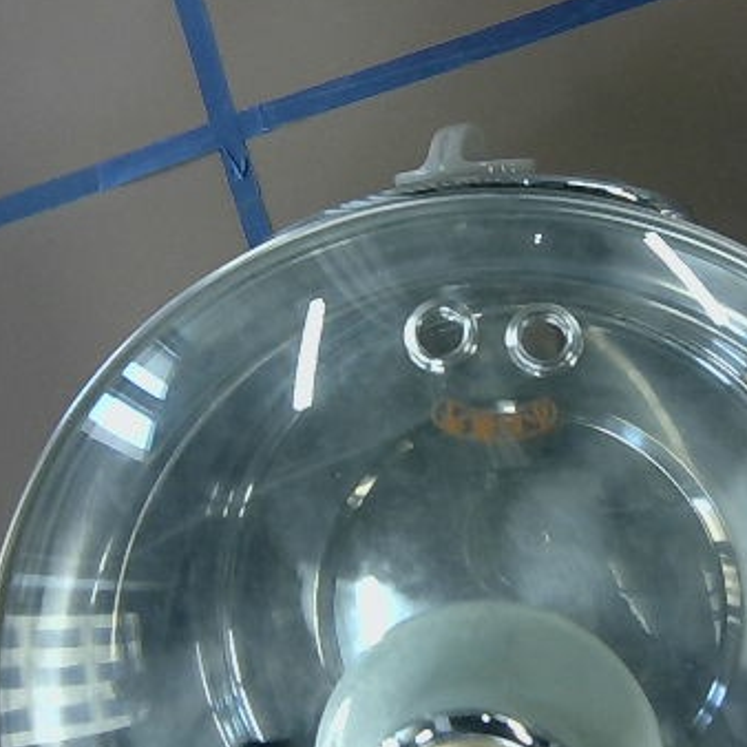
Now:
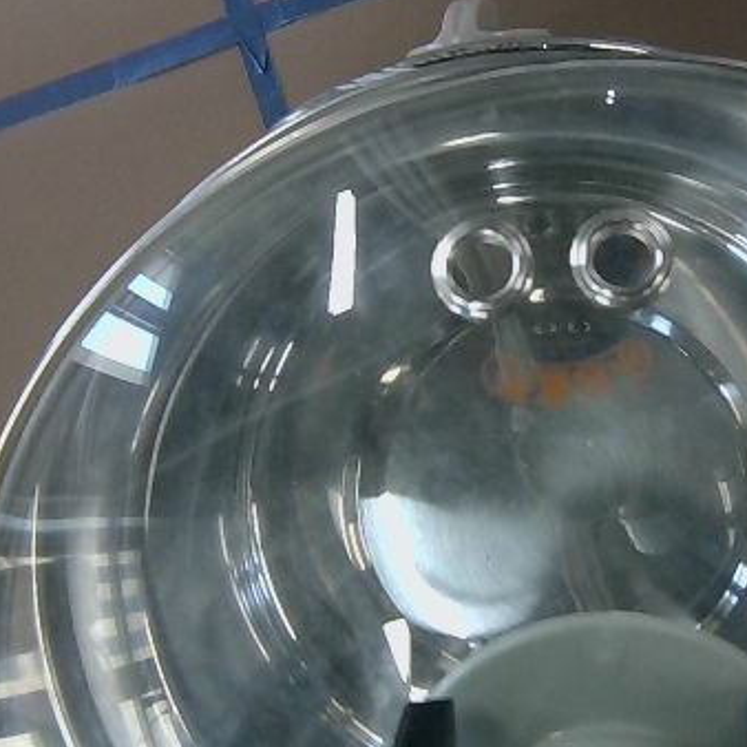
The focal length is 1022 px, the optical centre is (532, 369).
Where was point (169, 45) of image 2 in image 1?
[152, 150]
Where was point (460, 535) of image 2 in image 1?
hidden
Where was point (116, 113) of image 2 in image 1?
[98, 215]
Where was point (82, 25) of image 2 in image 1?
[69, 130]
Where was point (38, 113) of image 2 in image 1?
[23, 215]
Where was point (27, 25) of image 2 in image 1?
[15, 130]
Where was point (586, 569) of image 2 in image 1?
hidden
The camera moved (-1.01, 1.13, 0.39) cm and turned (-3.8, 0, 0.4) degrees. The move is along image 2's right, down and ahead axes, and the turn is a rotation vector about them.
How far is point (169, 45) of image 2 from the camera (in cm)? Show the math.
Match in image 1: (152, 150)
Lens distortion: small
Corrected for the turn = (152, 150) rotated by (3.8, 0, -0.4) degrees = (144, 81)
Disparity in y = 81 − 45 = 36 px
Pixels from centre = 81 − 369 = -288 px
Depth = (focal length × move down − pixels from centre × move ahead) ÷ disparity = (1022 × 1.13 − (-288) × 0.39) ÷ 36 = (1154.86 − (-112.32)) ÷ 36 = 1267.18 ÷ 36 = 35.2 cm
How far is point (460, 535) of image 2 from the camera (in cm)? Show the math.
Match in image 1: hidden, so can't triangulate
Estimated depth ≈ 27.7 cm
